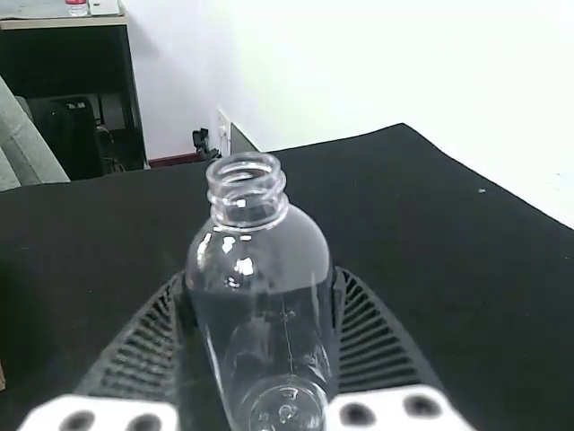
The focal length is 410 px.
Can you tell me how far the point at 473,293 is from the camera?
32.5 centimetres

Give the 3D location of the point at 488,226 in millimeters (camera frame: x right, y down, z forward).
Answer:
(198, 14, 391)

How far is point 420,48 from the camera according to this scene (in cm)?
56.2

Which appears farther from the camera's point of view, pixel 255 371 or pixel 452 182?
pixel 452 182

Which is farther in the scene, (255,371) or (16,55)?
(16,55)

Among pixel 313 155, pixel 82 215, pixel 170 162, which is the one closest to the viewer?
pixel 82 215

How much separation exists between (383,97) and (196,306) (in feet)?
1.942

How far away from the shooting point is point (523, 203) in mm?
422

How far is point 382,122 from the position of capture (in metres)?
0.649

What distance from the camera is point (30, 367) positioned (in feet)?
0.883

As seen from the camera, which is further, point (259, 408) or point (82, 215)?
point (82, 215)

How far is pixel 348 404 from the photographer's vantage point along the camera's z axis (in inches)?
3.00

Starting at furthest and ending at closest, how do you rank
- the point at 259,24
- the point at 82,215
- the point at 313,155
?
the point at 259,24, the point at 313,155, the point at 82,215

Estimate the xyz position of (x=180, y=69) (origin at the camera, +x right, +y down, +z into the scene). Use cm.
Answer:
(-36.0, -51.0, 146.1)

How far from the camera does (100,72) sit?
4.703 feet

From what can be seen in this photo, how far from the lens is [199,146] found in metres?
1.481

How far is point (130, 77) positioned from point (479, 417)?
1512 mm

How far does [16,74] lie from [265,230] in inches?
61.01

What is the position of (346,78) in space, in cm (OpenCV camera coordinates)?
(11.4, -23.3, 71.2)

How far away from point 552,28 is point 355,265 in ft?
1.044

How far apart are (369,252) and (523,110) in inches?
10.20

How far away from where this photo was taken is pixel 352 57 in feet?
2.262

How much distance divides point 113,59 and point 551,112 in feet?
4.567
